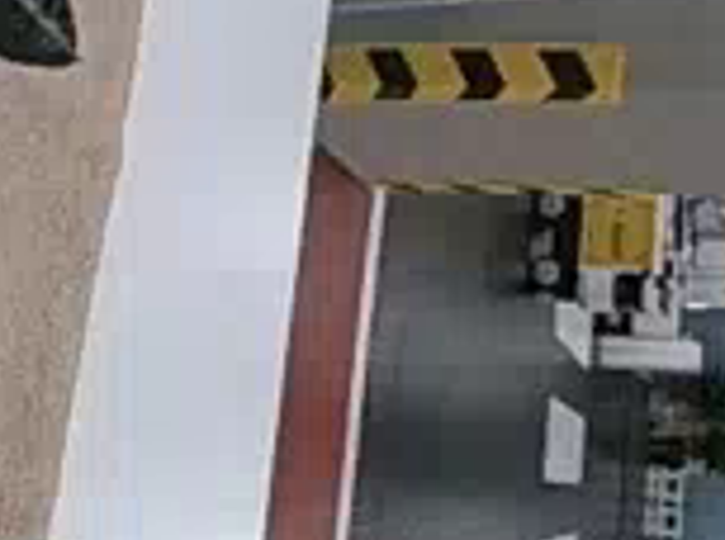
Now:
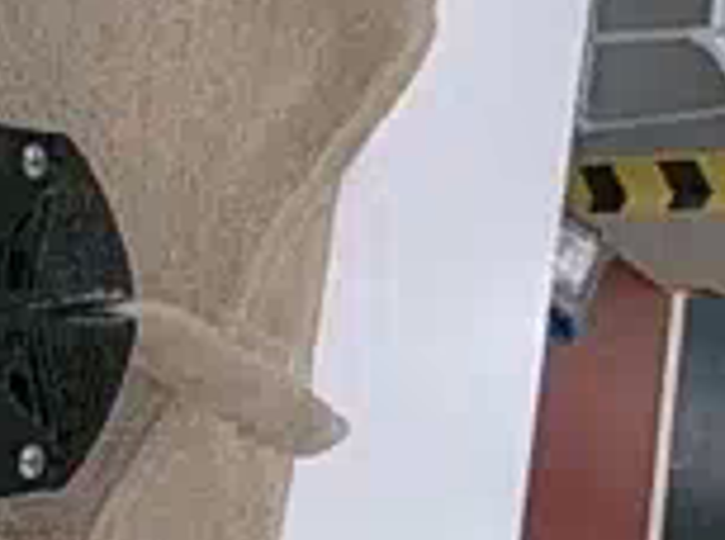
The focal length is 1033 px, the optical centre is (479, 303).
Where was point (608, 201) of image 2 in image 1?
hidden
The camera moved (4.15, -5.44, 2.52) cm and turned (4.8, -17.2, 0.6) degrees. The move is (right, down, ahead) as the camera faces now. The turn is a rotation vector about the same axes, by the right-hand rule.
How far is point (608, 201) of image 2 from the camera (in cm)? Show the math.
Match in image 1: hidden, so can't triangulate
Depth ≈ 227.1 cm
